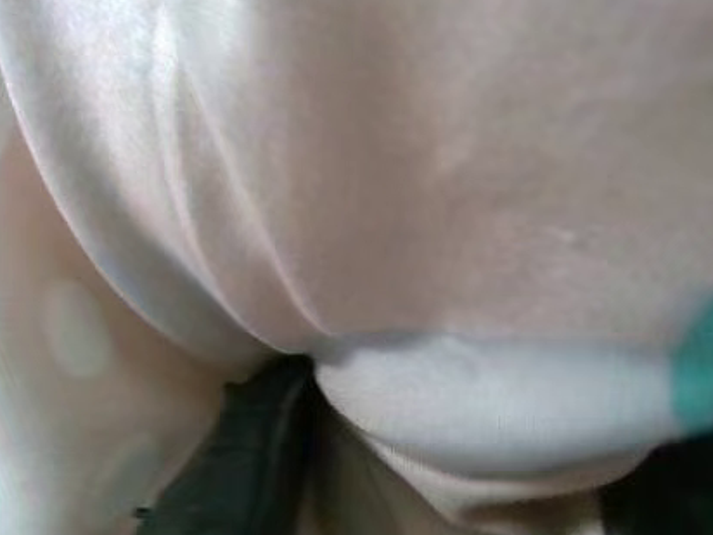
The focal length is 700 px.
pixel <433, 409> depth estimate	7.5 centimeters
camera range to pixel <44, 127>	7.8 centimeters
depth separation pixel <504, 309> to pixel <187, 338>	2.6 centimeters
d(pixel <701, 466>, pixel <187, 338>)	5.9 centimeters
3D distance between pixel <293, 312> and pixel <504, 309>	2.4 centimeters
pixel <187, 511> depth value	7.1 centimeters
distance camera to pixel <701, 466>	6.9 centimeters
